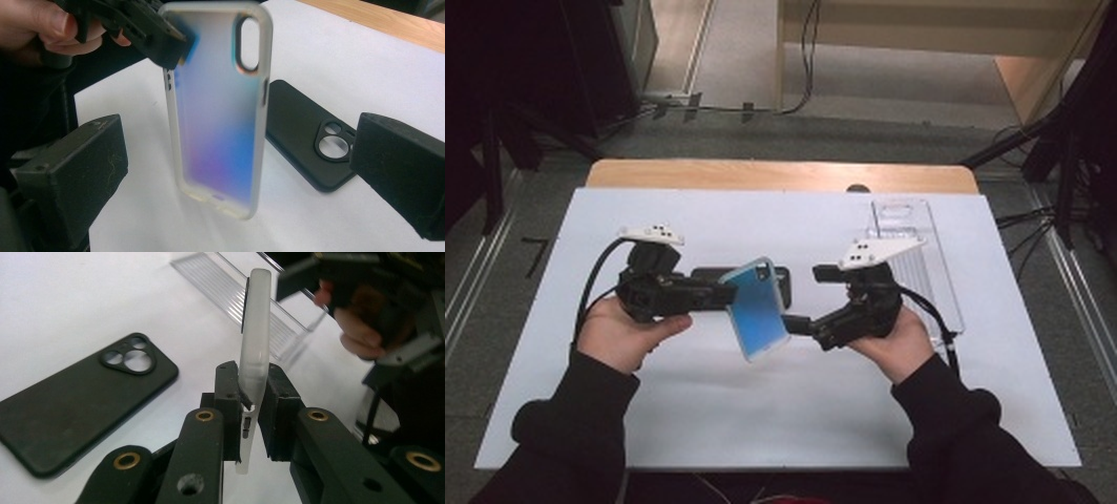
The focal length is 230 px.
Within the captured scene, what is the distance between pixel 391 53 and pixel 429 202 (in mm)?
345

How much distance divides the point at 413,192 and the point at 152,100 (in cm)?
36.6

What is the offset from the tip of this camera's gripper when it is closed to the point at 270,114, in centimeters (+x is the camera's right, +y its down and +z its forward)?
(5.2, -2.0, 17.9)

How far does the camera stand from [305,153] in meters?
0.243

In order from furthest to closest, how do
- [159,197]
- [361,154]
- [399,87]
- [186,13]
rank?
[399,87] → [159,197] → [186,13] → [361,154]

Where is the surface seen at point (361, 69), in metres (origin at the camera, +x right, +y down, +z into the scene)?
(0.197, -0.080, 0.320)

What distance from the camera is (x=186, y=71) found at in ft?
0.496

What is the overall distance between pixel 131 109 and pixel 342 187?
32.5cm

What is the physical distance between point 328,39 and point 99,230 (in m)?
0.428

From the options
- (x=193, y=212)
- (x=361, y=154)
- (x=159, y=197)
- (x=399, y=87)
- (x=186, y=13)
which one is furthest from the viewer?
(x=399, y=87)

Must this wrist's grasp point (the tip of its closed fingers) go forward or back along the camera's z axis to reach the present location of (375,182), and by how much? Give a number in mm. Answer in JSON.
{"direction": "back", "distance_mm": 33}

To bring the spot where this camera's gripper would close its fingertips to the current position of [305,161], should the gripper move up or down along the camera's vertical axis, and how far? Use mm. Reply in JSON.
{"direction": "down", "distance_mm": 30}

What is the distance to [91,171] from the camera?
6.5 cm

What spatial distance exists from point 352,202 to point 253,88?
0.519ft

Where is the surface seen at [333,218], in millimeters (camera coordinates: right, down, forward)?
(101, 85, 207)

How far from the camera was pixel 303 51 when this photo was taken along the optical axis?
376mm

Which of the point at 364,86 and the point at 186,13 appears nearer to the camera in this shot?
the point at 186,13

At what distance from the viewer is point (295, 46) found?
1.272 feet

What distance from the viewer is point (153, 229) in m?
0.239

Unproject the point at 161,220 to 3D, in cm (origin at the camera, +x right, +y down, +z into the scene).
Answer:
(-6.6, 10.1, 24.4)

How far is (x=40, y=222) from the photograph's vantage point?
0.177 ft

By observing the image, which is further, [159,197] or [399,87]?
[399,87]

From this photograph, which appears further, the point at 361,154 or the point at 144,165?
the point at 144,165

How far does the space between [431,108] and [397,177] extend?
25.9cm

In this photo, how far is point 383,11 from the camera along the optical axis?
17.04 inches

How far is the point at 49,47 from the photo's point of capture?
0.634 feet

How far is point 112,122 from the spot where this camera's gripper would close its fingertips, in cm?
5.9
